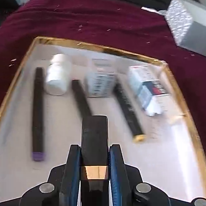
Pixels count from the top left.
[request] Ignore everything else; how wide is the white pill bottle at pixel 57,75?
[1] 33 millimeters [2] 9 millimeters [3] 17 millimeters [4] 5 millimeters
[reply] 1
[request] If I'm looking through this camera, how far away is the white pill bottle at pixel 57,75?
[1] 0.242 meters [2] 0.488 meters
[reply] 1
